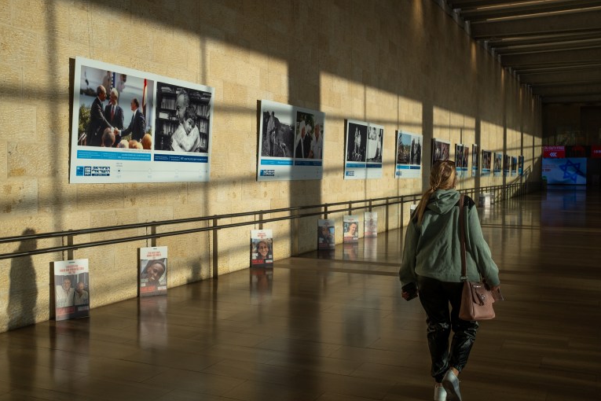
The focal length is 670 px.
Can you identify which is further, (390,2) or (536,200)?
(536,200)

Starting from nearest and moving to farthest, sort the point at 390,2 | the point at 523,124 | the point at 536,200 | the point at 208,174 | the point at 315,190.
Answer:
the point at 208,174
the point at 315,190
the point at 390,2
the point at 536,200
the point at 523,124

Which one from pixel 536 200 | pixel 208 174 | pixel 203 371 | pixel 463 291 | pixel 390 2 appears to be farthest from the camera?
pixel 536 200

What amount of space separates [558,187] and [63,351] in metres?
65.5

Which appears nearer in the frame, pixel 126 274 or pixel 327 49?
pixel 126 274

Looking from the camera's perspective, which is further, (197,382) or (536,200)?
(536,200)

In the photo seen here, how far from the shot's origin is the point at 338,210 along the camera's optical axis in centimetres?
1551

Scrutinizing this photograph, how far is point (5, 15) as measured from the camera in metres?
7.22

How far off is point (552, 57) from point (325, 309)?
34.9m

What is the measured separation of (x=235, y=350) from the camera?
658cm

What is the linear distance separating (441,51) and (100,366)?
21.9 meters

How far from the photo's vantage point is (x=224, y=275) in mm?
11297

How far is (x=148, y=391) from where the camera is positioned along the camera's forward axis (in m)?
5.31

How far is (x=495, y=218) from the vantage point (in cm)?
2428

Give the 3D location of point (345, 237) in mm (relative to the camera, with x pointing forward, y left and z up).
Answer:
(16218, -1090, -889)

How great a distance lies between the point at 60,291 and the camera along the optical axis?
775 centimetres

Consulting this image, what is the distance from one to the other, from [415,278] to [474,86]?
2825 centimetres

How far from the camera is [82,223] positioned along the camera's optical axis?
8408 mm

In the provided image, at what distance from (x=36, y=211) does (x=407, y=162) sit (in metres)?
15.5

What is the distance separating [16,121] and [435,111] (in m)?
19.2

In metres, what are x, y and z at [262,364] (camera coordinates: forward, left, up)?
(6.08, 0.35, -1.50)

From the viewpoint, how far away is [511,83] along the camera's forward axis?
142 ft

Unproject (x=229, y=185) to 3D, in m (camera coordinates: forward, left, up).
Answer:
(11.59, 1.24, 0.25)
